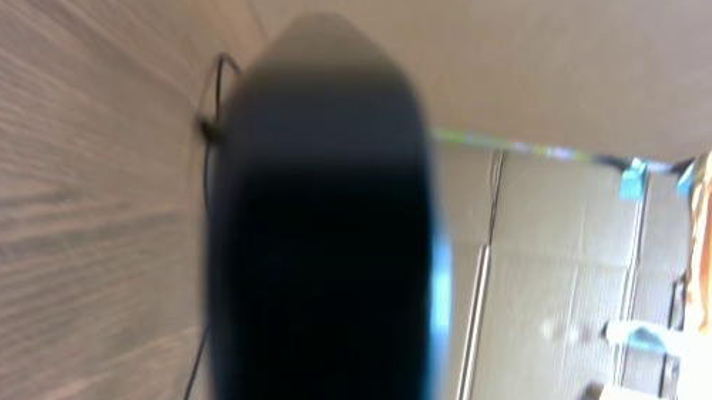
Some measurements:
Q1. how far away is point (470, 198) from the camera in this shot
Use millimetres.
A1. 1039 millimetres

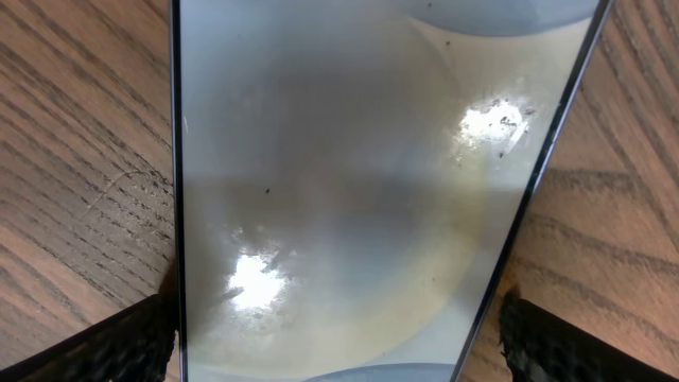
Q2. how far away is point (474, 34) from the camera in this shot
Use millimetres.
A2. 67 millimetres

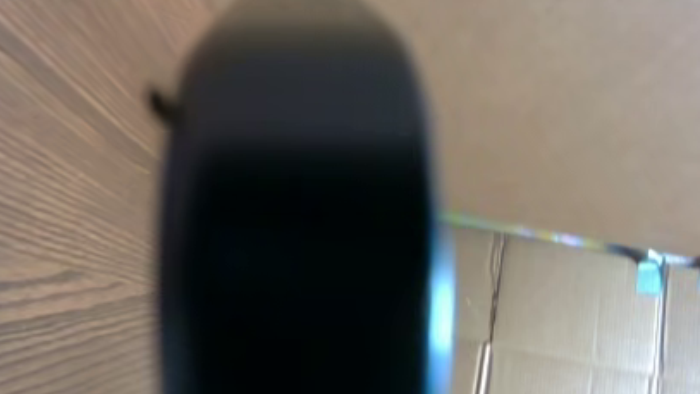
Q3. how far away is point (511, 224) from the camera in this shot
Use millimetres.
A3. 1084 millimetres

